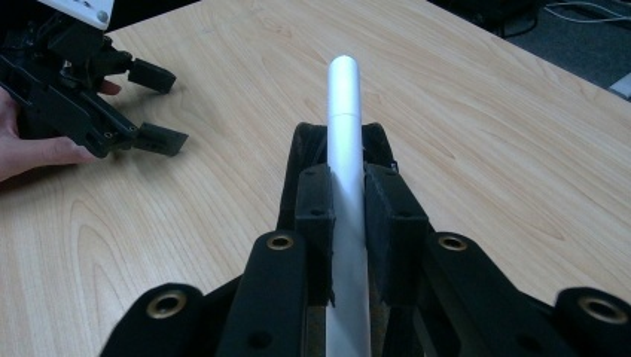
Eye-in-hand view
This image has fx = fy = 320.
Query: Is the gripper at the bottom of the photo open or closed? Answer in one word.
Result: Closed
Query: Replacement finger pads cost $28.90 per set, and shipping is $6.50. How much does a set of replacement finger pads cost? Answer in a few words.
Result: $28.90 per set
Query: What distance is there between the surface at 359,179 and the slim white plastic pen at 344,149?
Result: 1.2 cm.
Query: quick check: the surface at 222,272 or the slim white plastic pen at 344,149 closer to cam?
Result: The slim white plastic pen at 344,149.
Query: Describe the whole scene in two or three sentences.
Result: A black gripper in the foreground has a slim white pen-like object between its jaws, above a light wood-grain table. At the upper left, a hand is on a second black gripper-like device. Part of a dark floor with a pale cable shows at the upper right.
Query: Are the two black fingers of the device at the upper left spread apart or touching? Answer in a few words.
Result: Spread apart
